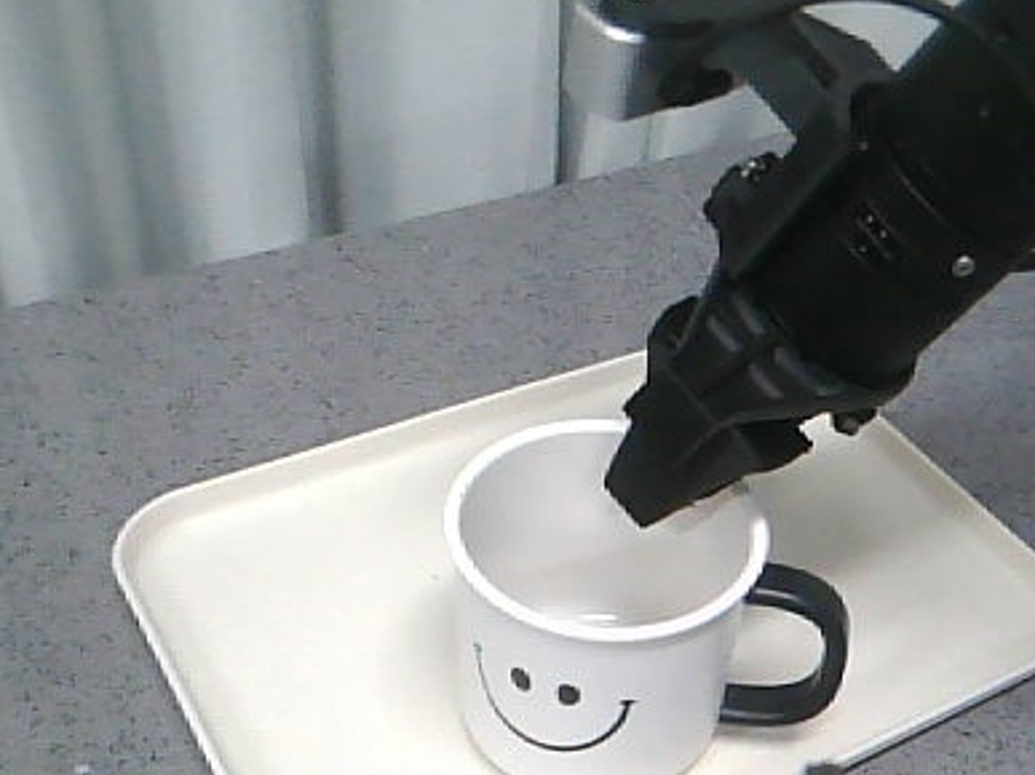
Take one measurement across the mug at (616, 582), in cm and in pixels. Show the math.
Physical size ≈ 11.4 cm
Edges: (545, 426), (697, 759)
Size in the image = √((697 − 545)² + (759 − 426)²) = 366 px
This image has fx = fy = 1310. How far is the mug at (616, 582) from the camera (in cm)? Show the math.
Distance = focal length × physical size / size in the image = 1310 × 11.4 / 366 = 40.8 cm
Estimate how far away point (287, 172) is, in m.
0.615
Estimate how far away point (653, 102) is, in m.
0.344
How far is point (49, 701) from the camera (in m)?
0.426
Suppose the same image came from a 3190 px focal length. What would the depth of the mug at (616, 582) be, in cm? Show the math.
Distance = focal length × physical size / size in the image = 3190 × 11.4 / 366 = 99.4 cm
